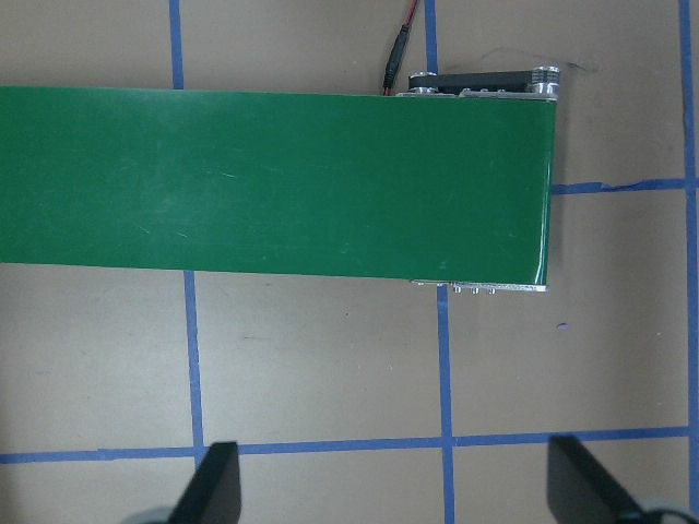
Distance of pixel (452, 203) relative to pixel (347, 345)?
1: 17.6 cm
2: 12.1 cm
1
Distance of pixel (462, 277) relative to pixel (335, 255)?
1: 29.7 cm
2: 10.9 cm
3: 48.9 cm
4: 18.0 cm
2
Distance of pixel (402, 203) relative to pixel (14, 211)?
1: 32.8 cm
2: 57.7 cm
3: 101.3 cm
1
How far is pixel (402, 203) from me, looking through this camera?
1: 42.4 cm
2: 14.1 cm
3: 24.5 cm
1
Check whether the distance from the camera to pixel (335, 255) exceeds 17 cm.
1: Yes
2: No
1
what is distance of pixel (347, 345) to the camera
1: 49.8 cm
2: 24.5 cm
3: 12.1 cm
1
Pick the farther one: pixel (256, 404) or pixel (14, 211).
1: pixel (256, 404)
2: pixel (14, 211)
1
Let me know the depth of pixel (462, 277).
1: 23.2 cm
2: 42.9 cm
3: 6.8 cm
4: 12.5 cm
2
